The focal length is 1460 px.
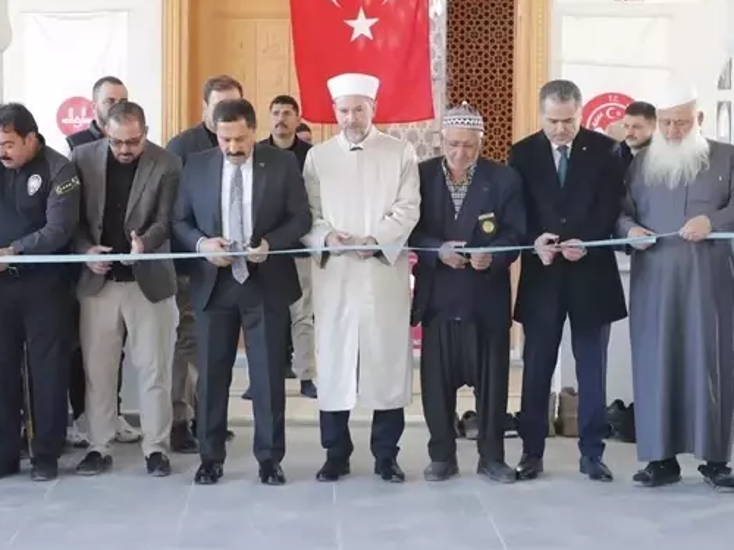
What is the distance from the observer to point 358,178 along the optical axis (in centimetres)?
602

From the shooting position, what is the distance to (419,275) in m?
6.13

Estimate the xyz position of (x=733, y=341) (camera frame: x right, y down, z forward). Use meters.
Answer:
(1.49, 0.27, 6.04)

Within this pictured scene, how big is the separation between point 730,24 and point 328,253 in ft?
9.14

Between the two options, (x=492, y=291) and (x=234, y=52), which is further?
(x=234, y=52)

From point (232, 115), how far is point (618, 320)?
201cm

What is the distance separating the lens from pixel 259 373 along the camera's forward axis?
5.97 metres

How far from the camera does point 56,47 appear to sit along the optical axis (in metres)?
9.81

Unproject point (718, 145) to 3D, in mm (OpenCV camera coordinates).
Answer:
(1432, -529, 5994)

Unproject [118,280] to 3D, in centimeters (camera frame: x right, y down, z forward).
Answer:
(-105, 2, 608)

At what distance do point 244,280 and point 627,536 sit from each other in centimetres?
179

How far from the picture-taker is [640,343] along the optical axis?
6.06 metres

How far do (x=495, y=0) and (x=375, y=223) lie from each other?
4.56 m

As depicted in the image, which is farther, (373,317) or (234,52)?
(234,52)

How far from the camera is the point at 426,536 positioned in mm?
5185

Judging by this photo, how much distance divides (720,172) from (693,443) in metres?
1.10

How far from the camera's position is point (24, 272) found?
19.5ft

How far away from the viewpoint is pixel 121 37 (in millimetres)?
9822

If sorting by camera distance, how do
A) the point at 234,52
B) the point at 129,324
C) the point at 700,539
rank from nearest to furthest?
the point at 700,539 → the point at 129,324 → the point at 234,52

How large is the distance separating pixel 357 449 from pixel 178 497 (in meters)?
1.22

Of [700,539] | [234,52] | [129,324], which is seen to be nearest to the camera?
[700,539]

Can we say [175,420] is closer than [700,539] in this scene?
No

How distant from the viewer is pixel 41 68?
981cm
